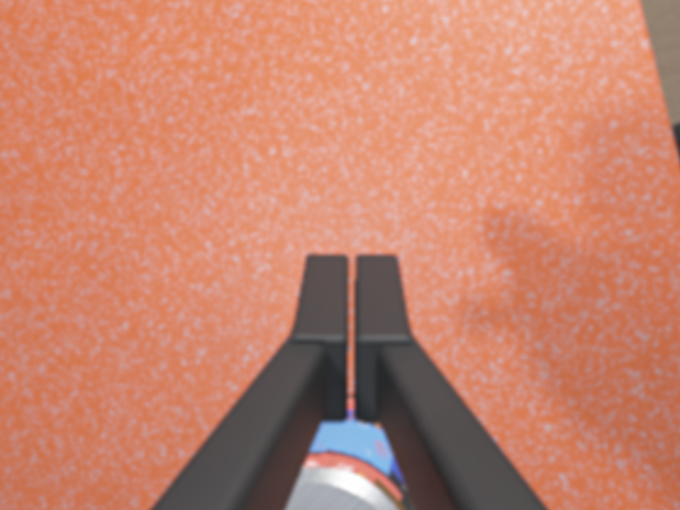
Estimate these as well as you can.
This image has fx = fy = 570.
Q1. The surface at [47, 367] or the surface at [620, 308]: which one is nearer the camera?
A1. Looks like the surface at [620, 308].

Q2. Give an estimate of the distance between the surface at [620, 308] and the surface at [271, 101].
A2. My estimate is 23.3 centimeters.

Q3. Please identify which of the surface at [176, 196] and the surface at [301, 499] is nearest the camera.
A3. The closer one is the surface at [301, 499].

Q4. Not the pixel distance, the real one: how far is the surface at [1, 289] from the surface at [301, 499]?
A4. My estimate is 26.2 centimeters.

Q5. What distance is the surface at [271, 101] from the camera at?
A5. 34.3 centimeters, roughly.

